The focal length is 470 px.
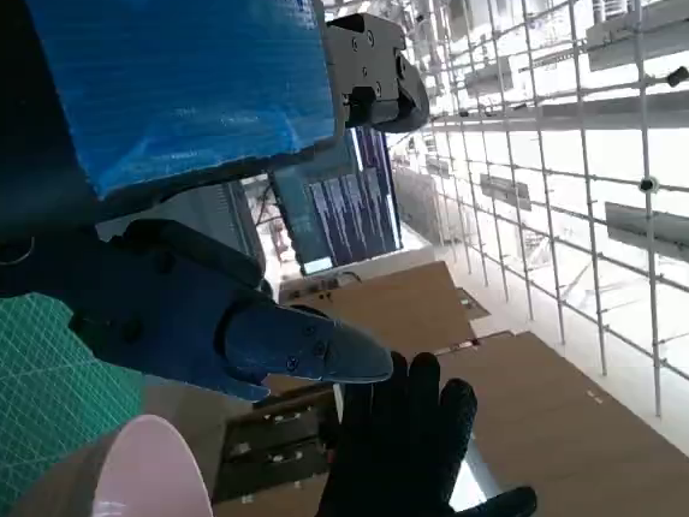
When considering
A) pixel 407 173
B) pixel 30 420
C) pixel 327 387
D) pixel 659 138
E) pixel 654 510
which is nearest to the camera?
pixel 30 420

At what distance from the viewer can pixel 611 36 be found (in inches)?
106.41

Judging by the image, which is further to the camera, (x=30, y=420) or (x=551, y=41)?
(x=551, y=41)

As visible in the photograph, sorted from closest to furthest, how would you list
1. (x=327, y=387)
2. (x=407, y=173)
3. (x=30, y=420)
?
(x=30, y=420), (x=327, y=387), (x=407, y=173)

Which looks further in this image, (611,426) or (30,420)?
(611,426)

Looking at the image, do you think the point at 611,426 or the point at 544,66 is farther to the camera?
the point at 544,66

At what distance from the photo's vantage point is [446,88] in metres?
4.675

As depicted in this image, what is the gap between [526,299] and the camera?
4.277 m

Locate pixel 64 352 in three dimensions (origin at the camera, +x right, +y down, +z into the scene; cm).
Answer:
(-24.6, 8.3, 41.5)

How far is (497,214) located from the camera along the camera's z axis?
4.416 metres

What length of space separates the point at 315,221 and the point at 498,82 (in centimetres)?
328.7

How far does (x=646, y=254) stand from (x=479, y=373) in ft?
4.223

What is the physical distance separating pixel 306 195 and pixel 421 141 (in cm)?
432.6

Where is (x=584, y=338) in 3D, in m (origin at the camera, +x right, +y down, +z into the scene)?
(1.829, 0.607, 3.544)

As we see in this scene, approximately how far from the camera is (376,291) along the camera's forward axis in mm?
3374

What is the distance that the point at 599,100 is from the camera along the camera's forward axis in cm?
290.7

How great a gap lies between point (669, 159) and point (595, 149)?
1.906 ft

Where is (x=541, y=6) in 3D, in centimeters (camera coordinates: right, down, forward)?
(138.1, -176.5, 323.6)

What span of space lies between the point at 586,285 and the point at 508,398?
1.332 m

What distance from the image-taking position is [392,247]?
4.427 ft

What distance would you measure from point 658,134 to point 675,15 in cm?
61.1

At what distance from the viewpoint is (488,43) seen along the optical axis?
12.948ft

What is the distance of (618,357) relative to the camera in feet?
10.534
